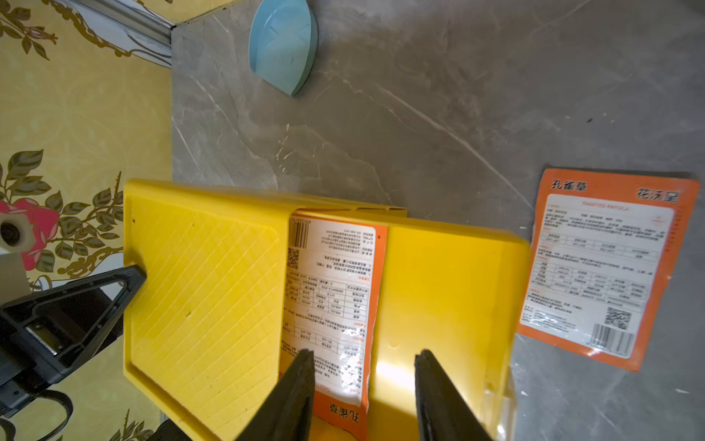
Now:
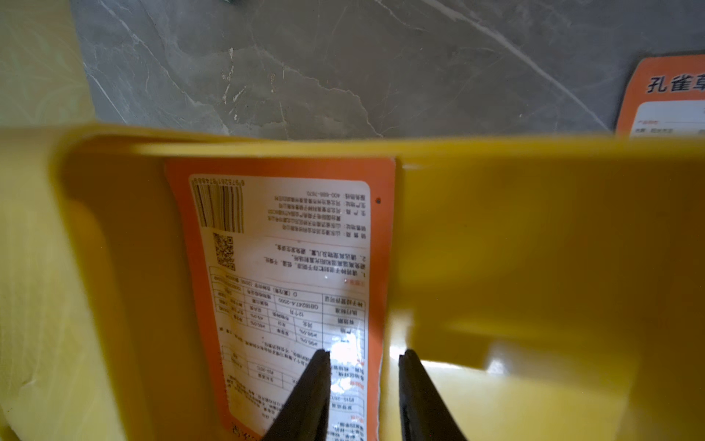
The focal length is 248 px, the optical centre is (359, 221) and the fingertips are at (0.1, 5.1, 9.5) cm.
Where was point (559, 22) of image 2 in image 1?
[500, 140]
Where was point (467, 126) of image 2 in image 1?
[445, 195]
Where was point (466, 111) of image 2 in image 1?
[445, 185]
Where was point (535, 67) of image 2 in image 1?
[487, 165]
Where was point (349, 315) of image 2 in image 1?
[359, 297]
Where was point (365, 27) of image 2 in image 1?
[381, 125]
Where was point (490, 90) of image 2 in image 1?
[460, 174]
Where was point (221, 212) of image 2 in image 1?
[294, 236]
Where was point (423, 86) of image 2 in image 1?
[417, 166]
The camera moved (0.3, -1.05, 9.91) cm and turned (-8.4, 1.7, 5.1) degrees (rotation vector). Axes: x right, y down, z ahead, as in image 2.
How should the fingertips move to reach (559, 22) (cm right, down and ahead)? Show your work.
Match in image 1: (500, 140)
Lens distortion: small
With the camera's turn undone = (500, 140) rotated by (8.4, -1.7, -5.1) degrees = (489, 86)
Shift in x = 489 - 559 = -70 px
Pixels from centre = 489 - 359 = 130 px
Depth = (focal length * move right - pixels from centre * move ahead) / shift = (248 * 0.3 - 130 * 9.91) / (-70) = (74.4 - 1288.3) / (-70) = -1213.9 / (-70) = 17.3 cm
Right of the camera ≈ 13.9 cm
Down from the camera ≈ -13.0 cm
Offset = (right, down, depth) - fingertips = (13.9, -13.0, 17.3) - (0.1, 5.1, 9.5) = (13.8, -18.1, 7.8) cm
Between the fingers? no
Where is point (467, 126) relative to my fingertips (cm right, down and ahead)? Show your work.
Match in image 1: (445, 195)
Lens distortion: small
With the camera's turn undone = (445, 195) rotated by (8.4, -1.7, -5.1) degrees = (435, 150)
Shift in x = 435 - 467 = -32 px
Pixels from centre = 435 - 359 = 76 px
Depth = (focal length * move right - pixels from centre * move ahead) / shift = (248 * 0.3 - 76 * 9.91) / (-32) = (74.4 - 753.16) / (-32) = -678.76 / (-32) = 21.2 cm
Right of the camera ≈ 9.2 cm
Down from the camera ≈ -7.5 cm
Offset = (right, down, depth) - fingertips = (9.2, -7.5, 21.2) - (0.1, 5.1, 9.5) = (9.1, -12.6, 11.7) cm
Between the fingers? no
